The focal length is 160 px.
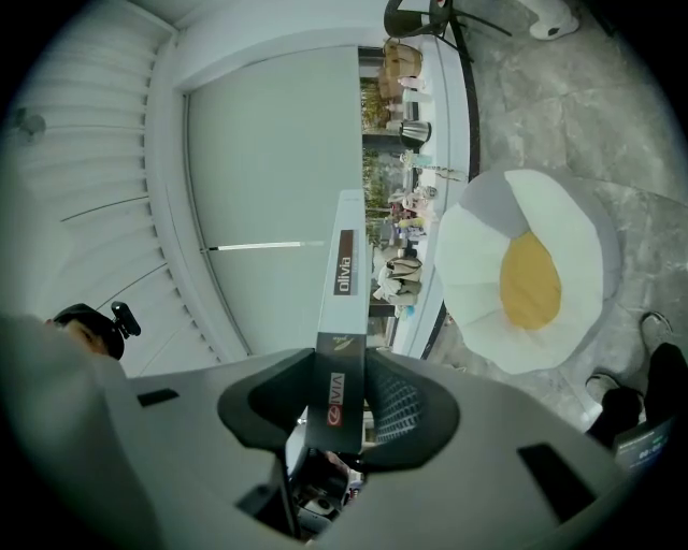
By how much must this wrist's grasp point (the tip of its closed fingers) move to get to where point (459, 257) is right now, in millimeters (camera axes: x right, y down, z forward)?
(658, -135, 678)

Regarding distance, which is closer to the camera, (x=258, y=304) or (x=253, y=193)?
(x=253, y=193)

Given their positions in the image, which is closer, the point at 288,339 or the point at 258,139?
the point at 258,139

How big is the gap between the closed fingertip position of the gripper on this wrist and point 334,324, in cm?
1.6

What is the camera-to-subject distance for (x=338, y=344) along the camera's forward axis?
0.105 metres

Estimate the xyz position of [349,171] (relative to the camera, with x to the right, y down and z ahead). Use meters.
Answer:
(0.059, -0.778, 1.133)

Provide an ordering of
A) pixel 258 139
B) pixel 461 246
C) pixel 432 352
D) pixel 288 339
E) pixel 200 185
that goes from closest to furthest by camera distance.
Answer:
pixel 461 246, pixel 258 139, pixel 200 185, pixel 432 352, pixel 288 339

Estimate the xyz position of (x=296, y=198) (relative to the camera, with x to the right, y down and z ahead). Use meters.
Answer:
(-0.382, -0.612, 1.247)

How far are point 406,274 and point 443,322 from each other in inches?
30.00

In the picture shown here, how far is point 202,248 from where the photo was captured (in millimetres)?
1474

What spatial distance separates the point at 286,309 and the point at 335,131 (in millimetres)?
1797

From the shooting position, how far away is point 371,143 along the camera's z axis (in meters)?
1.076

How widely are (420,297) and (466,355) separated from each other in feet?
2.177

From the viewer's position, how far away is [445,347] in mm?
1440

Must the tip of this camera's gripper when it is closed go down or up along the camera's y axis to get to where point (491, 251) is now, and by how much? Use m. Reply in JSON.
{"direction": "up", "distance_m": 0.154}

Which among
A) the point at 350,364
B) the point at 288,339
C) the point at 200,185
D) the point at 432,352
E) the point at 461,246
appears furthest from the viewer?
the point at 288,339

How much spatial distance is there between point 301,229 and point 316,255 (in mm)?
268

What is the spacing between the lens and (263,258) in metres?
1.508

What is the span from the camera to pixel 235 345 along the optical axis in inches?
81.84

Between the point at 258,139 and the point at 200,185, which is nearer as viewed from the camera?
the point at 258,139

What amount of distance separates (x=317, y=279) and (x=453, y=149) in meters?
1.565

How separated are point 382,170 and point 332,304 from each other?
1.772m

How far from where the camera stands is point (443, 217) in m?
0.793

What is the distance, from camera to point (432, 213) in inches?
41.12

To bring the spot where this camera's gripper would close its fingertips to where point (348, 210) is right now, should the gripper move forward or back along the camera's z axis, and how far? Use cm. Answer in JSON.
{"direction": "forward", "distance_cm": 6.4}

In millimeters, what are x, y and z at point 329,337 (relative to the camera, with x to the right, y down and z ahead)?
(-9, 46, 107)

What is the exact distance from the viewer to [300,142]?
1.047 meters
